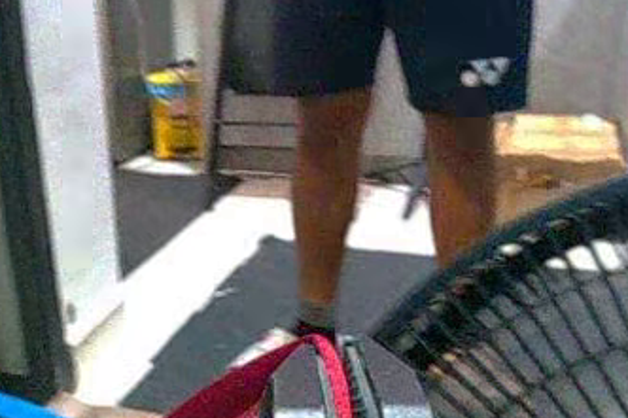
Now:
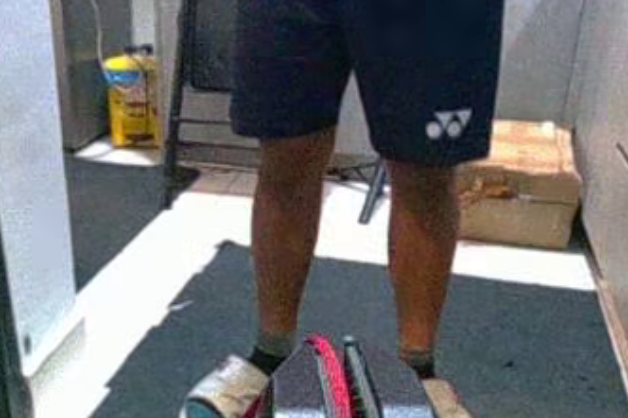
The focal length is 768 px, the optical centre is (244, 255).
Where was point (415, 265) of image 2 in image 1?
[456, 230]
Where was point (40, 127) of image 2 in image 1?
[84, 99]
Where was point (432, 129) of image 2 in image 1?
[468, 77]
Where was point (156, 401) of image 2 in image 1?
[197, 374]
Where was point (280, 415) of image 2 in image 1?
on the gripper
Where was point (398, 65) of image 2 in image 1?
[432, 13]
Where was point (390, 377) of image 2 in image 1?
on the gripper
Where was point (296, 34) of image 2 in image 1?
out of view
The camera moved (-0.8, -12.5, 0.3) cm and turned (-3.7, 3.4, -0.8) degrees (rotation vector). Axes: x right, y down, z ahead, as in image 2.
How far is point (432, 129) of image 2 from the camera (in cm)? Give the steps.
In image 1: (468, 77)
Lens distortion: small
With the camera's turn undone = (468, 77) rotated by (3.7, -3.4, 0.8) degrees = (425, 30)
Parallax in y = 30 - 129 = -99 px
Pixels from centre = 30 - 255 = -225 px
Depth = (focal length * move down - pixels from centre * move ahead) / parallax = (768 * (-12.5) - (-225) * 0.3) / (-99) = (-9600 - (-67.5)) / (-99) = -9532.5 / (-99) = 96.3 cm
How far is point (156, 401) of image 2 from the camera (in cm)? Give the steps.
In image 1: (197, 374)
Lens distortion: small
With the camera's turn undone = (197, 374) rotated by (3.7, -3.4, 0.8) degrees = (150, 323)
Parallax in y = 323 - 401 = -78 px
Pixels from centre = 323 - 255 = 68 px
Depth = (focal length * move down - pixels from centre * move ahead) / parallax = (768 * (-12.5) - 68 * 0.3) / (-78) = (-9600 - 20.4) / (-78) = -9620.4 / (-78) = 123.3 cm
